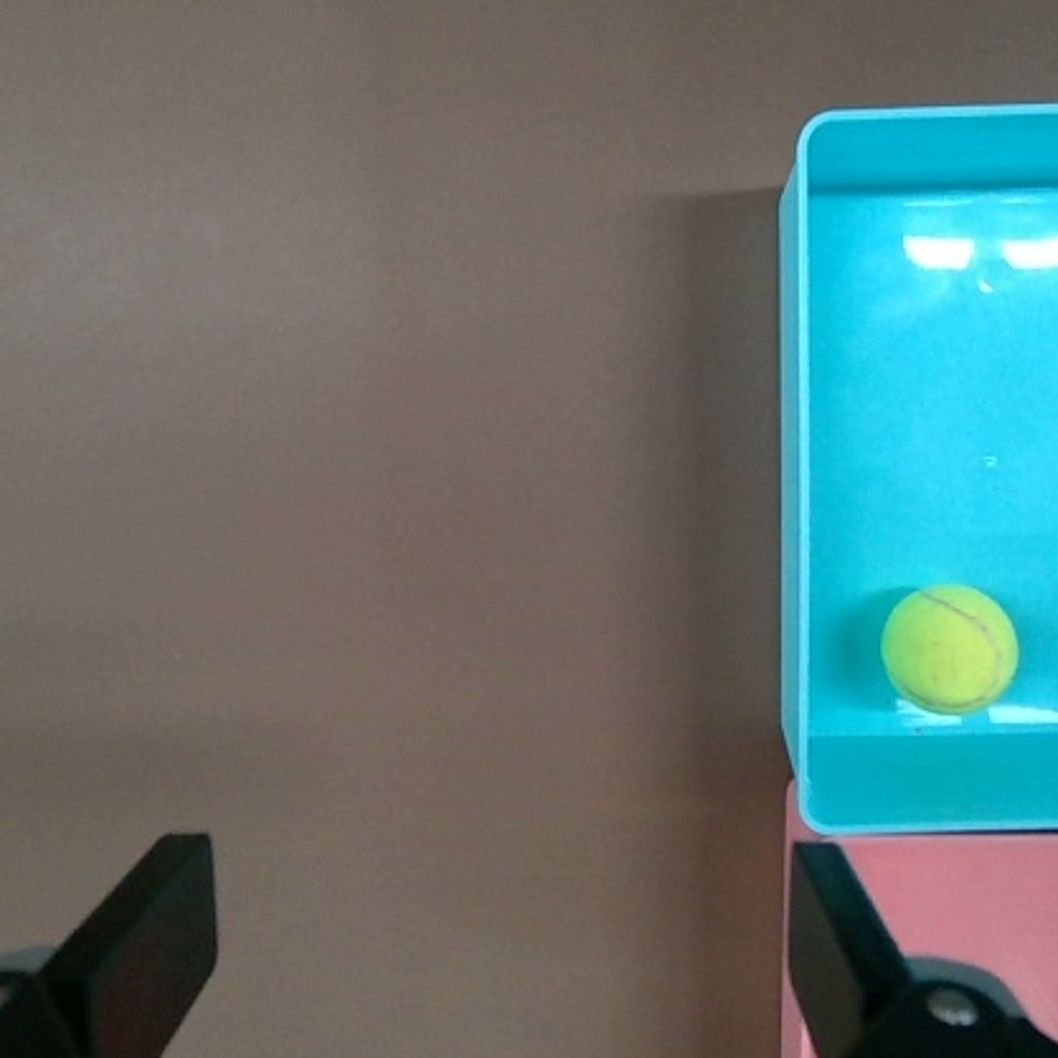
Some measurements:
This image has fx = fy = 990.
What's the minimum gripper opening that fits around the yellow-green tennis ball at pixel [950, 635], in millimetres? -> I'd put it at 63 millimetres.
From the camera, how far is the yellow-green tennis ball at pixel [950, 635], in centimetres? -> 48 centimetres from the camera.
